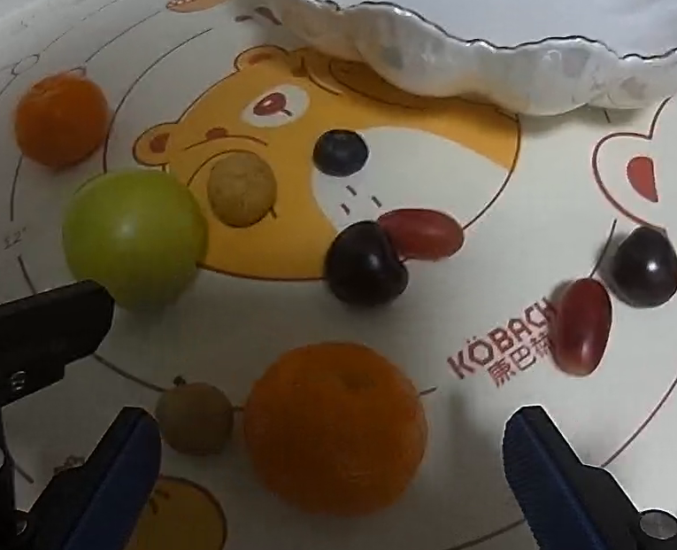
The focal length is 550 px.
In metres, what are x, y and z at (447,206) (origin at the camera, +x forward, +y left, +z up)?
(0.209, -0.042, 0.026)

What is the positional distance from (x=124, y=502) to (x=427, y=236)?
132mm

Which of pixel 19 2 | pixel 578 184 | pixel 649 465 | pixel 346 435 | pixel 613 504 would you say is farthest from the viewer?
pixel 19 2

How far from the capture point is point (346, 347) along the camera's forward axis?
137 millimetres

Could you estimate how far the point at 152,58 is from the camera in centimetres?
27.8

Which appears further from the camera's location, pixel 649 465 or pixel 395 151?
pixel 395 151

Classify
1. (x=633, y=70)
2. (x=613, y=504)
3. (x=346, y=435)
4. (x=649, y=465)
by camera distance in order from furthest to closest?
(x=633, y=70), (x=649, y=465), (x=346, y=435), (x=613, y=504)

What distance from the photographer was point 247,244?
20.3cm

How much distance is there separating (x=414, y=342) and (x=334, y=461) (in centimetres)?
6.3

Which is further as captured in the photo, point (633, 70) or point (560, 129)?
point (560, 129)

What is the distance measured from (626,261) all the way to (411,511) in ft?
0.363

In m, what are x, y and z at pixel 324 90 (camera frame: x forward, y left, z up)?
(0.252, 0.007, 0.088)

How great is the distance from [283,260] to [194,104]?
107 mm

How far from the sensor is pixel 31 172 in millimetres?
233

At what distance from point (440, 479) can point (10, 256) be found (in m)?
0.192

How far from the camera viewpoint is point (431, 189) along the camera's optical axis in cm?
21.4

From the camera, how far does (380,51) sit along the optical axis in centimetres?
18.9

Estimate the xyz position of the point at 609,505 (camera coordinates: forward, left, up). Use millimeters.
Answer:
(72, -42, -36)

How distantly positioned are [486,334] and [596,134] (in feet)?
0.410

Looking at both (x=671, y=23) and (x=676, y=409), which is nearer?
(x=676, y=409)

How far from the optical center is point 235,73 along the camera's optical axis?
263mm

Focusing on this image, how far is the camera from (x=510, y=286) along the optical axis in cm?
18.8

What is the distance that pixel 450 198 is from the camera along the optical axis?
211 millimetres
